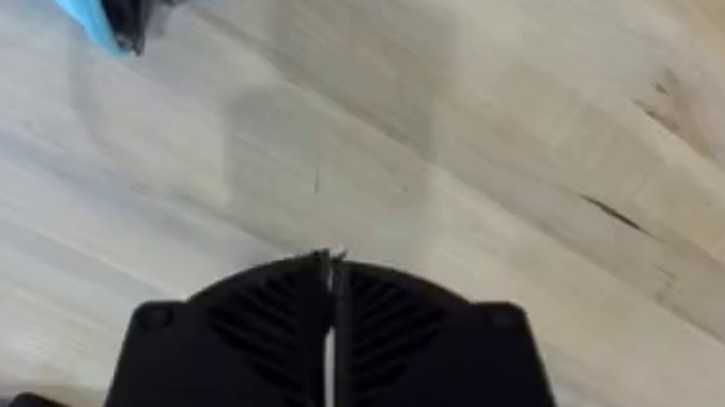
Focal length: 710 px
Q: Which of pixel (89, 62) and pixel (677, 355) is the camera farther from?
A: Pixel (677, 355)
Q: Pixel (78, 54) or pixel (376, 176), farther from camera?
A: Pixel (376, 176)
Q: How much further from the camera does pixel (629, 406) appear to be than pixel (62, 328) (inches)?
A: About 4.8 inches
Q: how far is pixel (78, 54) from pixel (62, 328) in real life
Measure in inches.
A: About 6.4 inches
